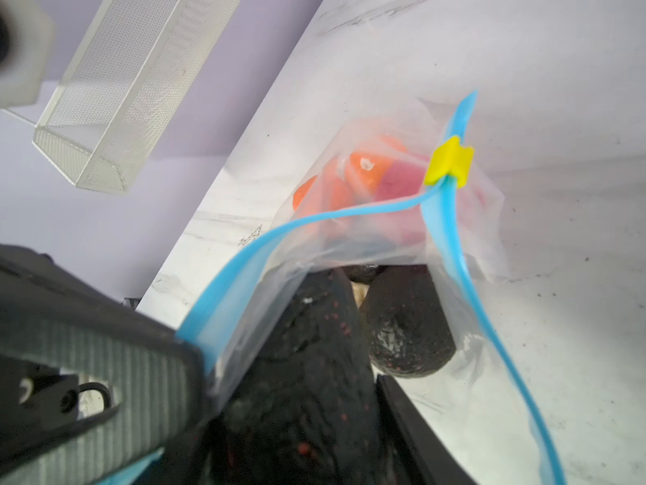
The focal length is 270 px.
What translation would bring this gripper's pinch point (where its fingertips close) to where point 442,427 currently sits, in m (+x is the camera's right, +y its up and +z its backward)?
(0.091, -0.073, -0.105)

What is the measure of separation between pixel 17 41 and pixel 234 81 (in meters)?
0.451

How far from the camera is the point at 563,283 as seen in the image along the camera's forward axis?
19.0cm

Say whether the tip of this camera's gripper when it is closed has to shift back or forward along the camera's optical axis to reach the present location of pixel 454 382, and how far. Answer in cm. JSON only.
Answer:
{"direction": "forward", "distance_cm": 10.9}

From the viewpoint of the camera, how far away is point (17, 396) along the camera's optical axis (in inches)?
2.74

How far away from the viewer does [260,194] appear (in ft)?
1.292

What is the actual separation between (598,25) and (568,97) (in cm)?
5.9

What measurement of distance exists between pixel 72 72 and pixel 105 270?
1.060 ft

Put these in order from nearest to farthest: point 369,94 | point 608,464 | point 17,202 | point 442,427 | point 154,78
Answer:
1. point 608,464
2. point 442,427
3. point 154,78
4. point 369,94
5. point 17,202

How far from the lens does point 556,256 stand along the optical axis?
196mm

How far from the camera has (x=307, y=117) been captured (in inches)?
15.22

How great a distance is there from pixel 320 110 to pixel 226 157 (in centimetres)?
23.9

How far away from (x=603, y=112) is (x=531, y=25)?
104 millimetres

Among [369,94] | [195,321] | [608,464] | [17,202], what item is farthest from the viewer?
[17,202]

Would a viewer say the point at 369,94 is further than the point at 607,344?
Yes

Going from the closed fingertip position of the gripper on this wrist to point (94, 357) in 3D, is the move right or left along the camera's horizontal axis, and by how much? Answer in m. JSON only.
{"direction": "left", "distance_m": 0.036}

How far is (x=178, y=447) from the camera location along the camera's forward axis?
62 millimetres

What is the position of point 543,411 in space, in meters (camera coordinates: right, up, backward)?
(0.131, -0.095, -0.178)

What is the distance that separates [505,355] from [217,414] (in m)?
0.193

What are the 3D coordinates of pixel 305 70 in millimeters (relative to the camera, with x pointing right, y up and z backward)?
(-30, 257, -426)

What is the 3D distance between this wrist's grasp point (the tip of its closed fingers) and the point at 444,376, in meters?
0.155

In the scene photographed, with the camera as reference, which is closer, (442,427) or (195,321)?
(195,321)

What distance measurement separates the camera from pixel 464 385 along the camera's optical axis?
201 mm

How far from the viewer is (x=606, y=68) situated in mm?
212

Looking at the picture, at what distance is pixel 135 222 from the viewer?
1.579 ft

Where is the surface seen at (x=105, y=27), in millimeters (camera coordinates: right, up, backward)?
(-279, 258, -318)
